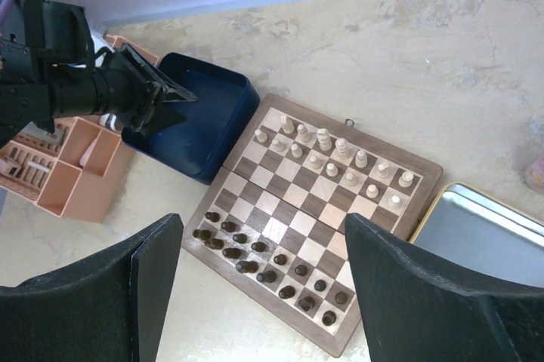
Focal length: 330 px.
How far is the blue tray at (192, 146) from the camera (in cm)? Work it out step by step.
True size ≈ 19.5 cm
Edge pixels: (166, 164), (219, 66)
Apparent size = √((219 - 166)² + (164 - 66)²) = 111 px
Distance from the camera = focal length × true size / apparent size = 330 × 19.5 / 111 = 58.0 cm
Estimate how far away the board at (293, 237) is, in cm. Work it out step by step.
True size ≈ 28.8 cm
Edge pixels: (257, 301), (356, 129)
Apparent size = √((356 - 257)² + (301 - 129)²) = 198 px
Distance from the camera = focal length × true size / apparent size = 330 × 28.8 / 198 = 48.0 cm
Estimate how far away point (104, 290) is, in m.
0.078
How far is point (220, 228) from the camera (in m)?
0.506
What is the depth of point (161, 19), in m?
0.685
